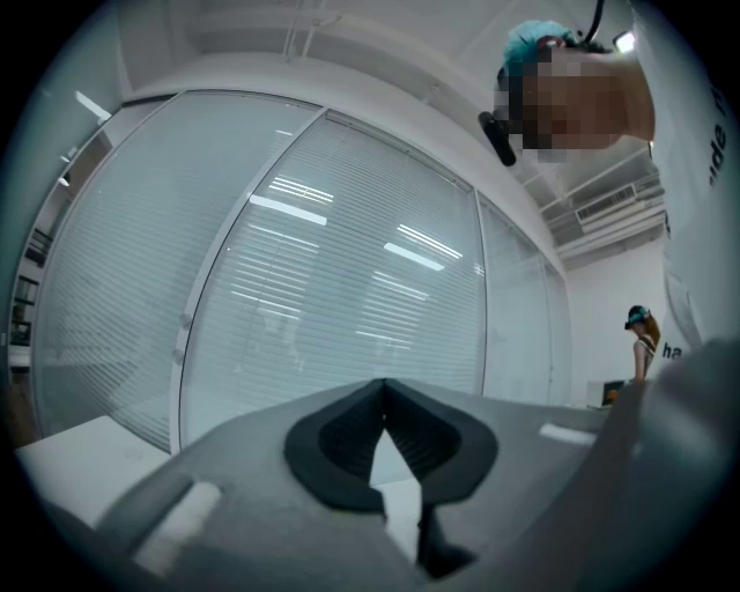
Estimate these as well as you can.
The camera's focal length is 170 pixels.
Depth of the surface at x=302, y=265 from the viewer (centimetres)?
59.1 cm

Need depth of the surface at x=497, y=220 from the camera. Answer in centimetres.
130.6 cm

Given 83 cm, is the surface at x=422, y=167 nearer the camera than that?
no

